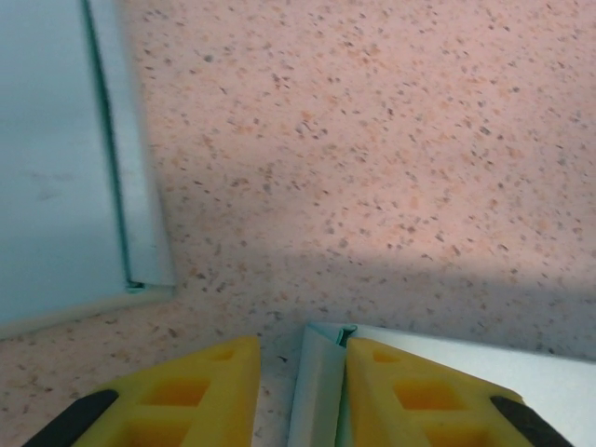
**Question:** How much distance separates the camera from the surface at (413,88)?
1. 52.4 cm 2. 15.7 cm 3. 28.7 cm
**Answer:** 2.

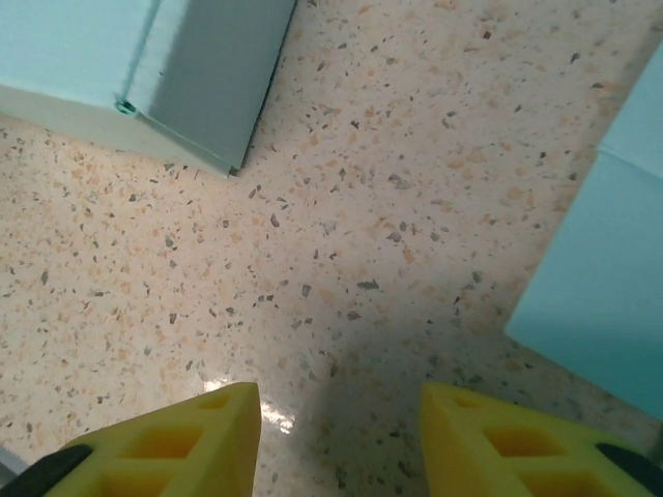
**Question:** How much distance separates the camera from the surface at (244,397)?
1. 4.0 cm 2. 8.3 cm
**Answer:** 2.

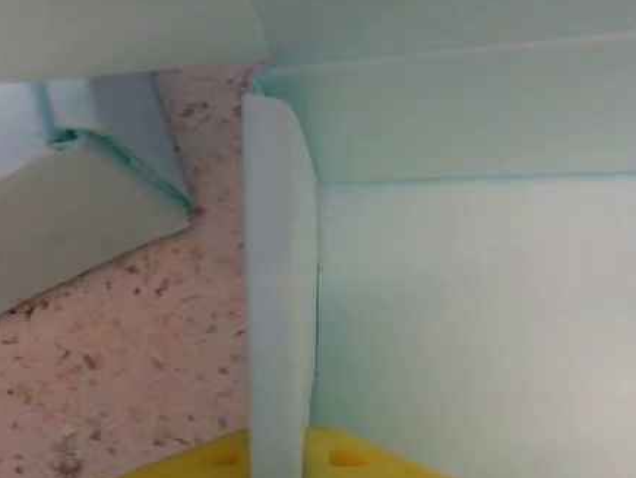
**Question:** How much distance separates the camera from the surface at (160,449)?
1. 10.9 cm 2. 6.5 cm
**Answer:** 1.

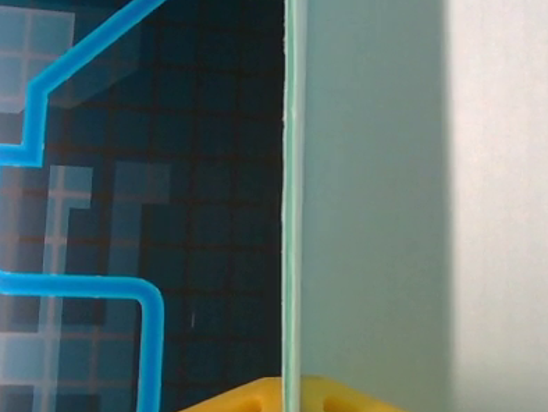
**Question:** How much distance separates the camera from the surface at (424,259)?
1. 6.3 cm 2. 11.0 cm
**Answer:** 2.

